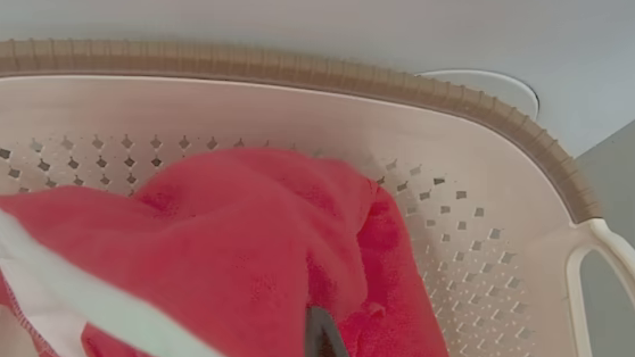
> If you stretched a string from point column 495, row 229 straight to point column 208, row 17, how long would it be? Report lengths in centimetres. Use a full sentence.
Measured in 3D, the distance from point column 495, row 229 to point column 208, row 17 is 16.0 cm.
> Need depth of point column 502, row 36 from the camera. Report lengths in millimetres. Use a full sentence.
Point column 502, row 36 has a depth from the camera of 288 mm.
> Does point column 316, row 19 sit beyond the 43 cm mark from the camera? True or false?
False
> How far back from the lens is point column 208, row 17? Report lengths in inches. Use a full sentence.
The camera is separated from point column 208, row 17 by 10.1 in.
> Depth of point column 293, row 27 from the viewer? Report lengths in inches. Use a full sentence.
Point column 293, row 27 sits 10.6 in from the camera.
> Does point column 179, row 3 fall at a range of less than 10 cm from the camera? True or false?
False
